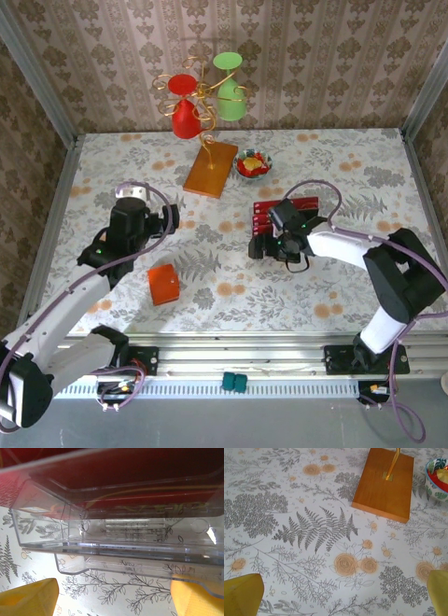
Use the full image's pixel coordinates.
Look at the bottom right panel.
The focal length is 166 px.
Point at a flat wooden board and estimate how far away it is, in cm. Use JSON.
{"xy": [385, 483], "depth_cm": 37.7}
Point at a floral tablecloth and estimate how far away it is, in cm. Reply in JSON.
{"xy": [268, 502], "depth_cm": 33.4}
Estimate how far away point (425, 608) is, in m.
0.26
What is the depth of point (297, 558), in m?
0.28
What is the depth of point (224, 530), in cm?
29.2
